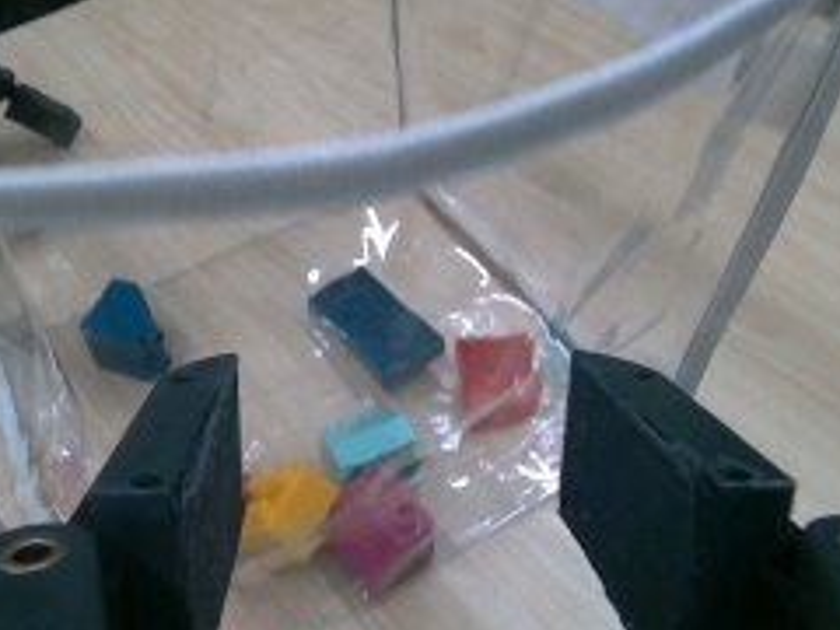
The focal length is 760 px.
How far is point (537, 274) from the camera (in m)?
0.373
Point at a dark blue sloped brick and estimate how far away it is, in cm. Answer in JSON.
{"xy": [127, 330], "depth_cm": 33.2}
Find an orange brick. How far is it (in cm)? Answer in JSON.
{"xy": [288, 509], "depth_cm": 27.1}
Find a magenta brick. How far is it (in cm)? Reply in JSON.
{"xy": [379, 526], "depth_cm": 26.9}
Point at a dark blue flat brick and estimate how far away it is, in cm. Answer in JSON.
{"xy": [379, 327], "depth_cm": 34.2}
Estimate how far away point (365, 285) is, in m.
0.360
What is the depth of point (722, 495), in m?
0.071
